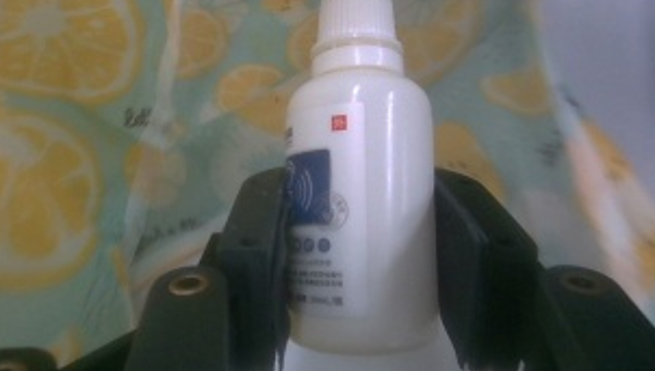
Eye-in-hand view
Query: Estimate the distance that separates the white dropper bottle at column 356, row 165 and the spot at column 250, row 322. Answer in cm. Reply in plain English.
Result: Straight-line distance, the white dropper bottle at column 356, row 165 to the spot at column 250, row 322: 3.5 centimeters.
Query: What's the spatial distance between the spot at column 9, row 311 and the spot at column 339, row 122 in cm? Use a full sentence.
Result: From the spot at column 9, row 311 to the spot at column 339, row 122 it is 14.0 centimeters.
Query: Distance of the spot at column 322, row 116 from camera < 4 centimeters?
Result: Nope.
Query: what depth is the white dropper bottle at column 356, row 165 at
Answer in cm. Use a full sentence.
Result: Seen from the camera, the white dropper bottle at column 356, row 165 lies at a depth of 9.0 centimeters.
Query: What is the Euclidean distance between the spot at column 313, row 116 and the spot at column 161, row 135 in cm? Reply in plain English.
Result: Straight-line distance, the spot at column 313, row 116 to the spot at column 161, row 135: 12.0 centimeters.
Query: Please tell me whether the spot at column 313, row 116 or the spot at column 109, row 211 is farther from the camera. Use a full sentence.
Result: For the spot at column 313, row 116 versus the spot at column 109, row 211, the deeper object is the spot at column 109, row 211.
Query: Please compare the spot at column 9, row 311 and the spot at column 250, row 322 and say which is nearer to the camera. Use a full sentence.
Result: Out of the spot at column 9, row 311 and the spot at column 250, row 322, closest to the camera is the spot at column 250, row 322.
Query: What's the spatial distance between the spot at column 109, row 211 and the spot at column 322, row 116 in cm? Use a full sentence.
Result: The distance from the spot at column 109, row 211 to the spot at column 322, row 116 is 12.1 centimeters.
